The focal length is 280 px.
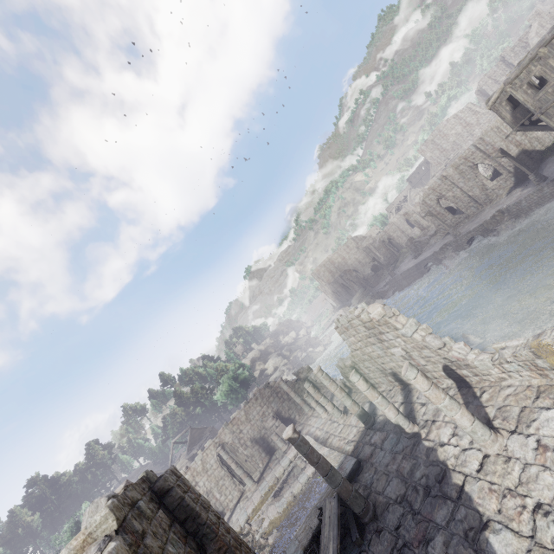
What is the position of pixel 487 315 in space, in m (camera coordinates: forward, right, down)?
(20.34, 15.48, 2.83)

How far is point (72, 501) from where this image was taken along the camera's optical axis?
72.3 meters

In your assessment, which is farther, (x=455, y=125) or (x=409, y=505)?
(x=455, y=125)

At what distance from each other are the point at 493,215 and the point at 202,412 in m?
74.2

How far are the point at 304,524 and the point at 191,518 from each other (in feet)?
27.6

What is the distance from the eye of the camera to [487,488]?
24.5 feet

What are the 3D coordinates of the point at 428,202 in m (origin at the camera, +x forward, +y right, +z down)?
(39.72, 21.66, -10.74)

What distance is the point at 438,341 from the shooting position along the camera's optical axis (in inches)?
434

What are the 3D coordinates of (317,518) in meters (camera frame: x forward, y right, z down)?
(11.20, 1.63, 9.74)

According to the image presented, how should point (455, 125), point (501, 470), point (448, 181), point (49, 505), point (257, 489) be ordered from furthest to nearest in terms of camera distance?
point (49, 505), point (455, 125), point (448, 181), point (257, 489), point (501, 470)

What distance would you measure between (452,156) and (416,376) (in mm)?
54759

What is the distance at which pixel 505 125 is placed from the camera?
1210 inches

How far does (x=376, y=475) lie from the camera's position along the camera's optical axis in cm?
1121

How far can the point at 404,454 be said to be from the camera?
429 inches

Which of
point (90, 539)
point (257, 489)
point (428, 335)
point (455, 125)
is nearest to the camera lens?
point (90, 539)

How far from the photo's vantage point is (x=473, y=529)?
700cm

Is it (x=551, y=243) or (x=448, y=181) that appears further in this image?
(x=448, y=181)

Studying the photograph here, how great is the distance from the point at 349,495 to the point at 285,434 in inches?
117

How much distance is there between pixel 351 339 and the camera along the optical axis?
50.5 ft

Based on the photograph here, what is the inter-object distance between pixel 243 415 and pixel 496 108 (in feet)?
106

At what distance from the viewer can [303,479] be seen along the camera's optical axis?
16.9m

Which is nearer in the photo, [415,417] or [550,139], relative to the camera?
[415,417]

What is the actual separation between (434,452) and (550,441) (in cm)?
364
